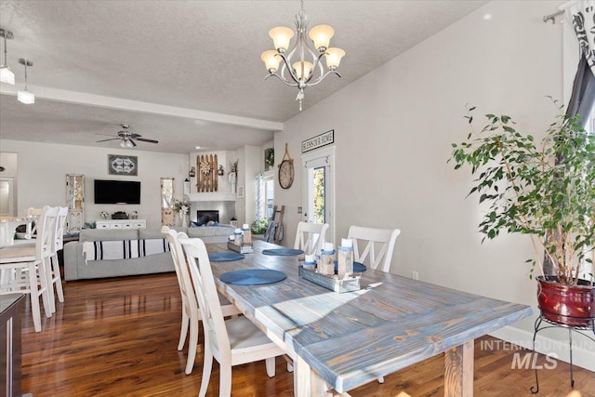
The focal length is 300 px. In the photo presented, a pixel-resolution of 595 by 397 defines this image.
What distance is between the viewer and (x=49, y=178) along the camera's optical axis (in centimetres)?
764

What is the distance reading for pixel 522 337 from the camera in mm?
2311

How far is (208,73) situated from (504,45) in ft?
10.2

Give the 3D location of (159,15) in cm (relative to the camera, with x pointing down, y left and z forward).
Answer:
(-159, 120, 262)

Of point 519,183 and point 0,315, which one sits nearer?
point 0,315

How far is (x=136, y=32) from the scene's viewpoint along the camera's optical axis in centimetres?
285

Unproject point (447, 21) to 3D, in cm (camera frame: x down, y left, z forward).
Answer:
(-163, -139, 278)

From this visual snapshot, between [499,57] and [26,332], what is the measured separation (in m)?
4.66

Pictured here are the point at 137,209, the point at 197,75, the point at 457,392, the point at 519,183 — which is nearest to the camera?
the point at 457,392

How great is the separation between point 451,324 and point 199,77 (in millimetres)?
3891

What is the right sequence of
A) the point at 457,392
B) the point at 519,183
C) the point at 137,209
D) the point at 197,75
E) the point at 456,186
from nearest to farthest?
the point at 457,392 < the point at 519,183 < the point at 456,186 < the point at 197,75 < the point at 137,209

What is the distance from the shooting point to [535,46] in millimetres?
2244

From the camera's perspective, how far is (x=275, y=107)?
16.7ft

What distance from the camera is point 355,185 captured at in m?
4.06

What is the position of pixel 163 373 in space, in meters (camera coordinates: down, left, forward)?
(1.17, 0.90, 2.01)

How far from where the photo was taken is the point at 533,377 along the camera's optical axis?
1901mm

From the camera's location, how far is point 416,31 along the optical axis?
2.91 m

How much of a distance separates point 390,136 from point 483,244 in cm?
156

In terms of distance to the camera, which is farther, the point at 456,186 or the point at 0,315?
the point at 456,186

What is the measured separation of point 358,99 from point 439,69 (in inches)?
47.7

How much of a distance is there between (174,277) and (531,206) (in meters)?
4.51

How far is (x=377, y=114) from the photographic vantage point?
145 inches

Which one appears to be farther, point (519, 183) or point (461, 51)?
point (461, 51)
